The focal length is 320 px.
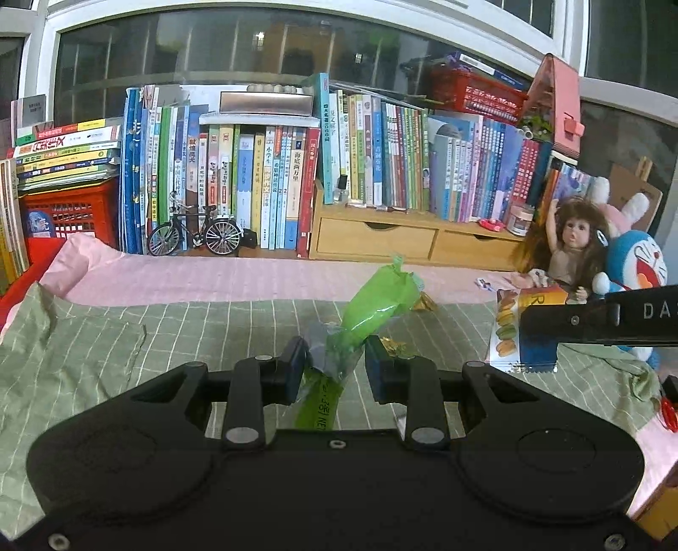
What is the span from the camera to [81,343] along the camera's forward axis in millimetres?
281

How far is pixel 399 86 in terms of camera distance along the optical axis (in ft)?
2.32

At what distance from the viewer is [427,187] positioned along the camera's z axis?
2.053 ft

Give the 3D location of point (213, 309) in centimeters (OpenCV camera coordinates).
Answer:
(-16.4, 5.5, 40.1)

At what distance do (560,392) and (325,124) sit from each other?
56.4 cm

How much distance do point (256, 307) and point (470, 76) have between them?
0.59m

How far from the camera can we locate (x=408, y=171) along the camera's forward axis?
608 mm

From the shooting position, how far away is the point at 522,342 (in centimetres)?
14.8

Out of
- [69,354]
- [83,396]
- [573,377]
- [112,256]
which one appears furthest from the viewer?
[112,256]

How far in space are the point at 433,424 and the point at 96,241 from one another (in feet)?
1.90

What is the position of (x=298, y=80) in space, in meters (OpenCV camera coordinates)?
(-0.092, -0.454, 0.673)

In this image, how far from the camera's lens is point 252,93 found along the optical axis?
1.541ft

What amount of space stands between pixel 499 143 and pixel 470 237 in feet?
0.70

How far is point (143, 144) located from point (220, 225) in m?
0.20

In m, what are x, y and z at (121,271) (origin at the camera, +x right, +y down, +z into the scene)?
(-0.353, 0.005, 0.437)

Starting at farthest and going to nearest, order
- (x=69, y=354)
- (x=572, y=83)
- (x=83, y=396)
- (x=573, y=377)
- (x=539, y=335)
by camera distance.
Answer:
(x=572, y=83), (x=573, y=377), (x=69, y=354), (x=83, y=396), (x=539, y=335)

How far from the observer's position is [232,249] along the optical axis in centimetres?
54.7

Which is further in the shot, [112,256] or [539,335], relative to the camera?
[112,256]

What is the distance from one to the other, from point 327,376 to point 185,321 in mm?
301

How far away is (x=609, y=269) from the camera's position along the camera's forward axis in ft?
1.47

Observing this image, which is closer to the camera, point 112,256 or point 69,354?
point 69,354

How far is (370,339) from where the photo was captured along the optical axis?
0.463 feet

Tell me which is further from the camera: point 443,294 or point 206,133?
point 443,294
